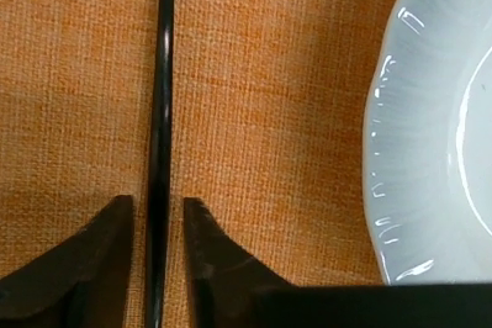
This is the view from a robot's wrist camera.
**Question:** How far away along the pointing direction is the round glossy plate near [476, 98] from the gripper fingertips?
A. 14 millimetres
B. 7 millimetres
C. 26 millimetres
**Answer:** C.

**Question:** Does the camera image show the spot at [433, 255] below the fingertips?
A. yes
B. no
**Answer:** A.

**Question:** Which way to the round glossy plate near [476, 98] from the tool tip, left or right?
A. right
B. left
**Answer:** A.

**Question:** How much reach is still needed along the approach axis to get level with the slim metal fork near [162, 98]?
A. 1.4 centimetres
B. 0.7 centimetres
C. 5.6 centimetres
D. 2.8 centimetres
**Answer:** D.

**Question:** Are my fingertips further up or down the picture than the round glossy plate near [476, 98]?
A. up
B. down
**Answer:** B.

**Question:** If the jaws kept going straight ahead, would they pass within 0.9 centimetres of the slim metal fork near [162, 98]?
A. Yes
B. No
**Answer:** B.

